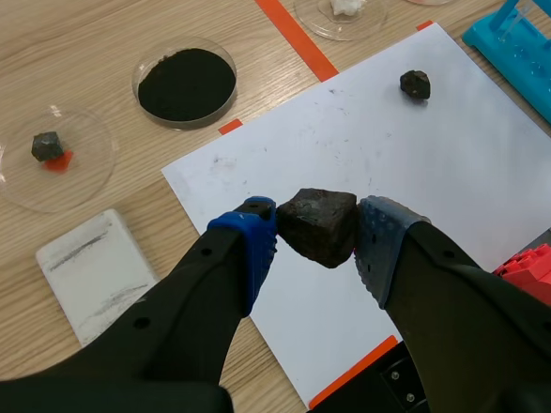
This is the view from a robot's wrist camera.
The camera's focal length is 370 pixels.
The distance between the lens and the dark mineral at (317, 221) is 11.9 cm.
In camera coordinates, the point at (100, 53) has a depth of 34.0 cm.
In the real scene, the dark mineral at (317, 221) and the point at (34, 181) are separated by 26.9 cm, point to point.
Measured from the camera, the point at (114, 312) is 24.6 cm away.
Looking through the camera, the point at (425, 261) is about 9.5 cm away.
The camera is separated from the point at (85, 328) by 24.2 cm.
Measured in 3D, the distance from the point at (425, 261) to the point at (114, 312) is 21.8 cm.
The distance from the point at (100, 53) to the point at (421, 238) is 34.5 cm.
